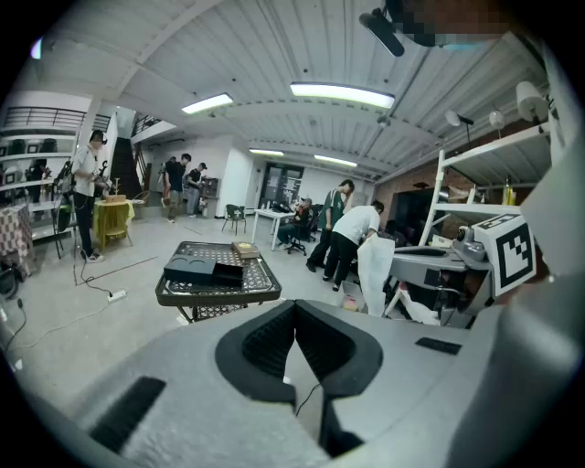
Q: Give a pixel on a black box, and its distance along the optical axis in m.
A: column 204, row 270, 0.58 m
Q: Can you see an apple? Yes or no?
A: no
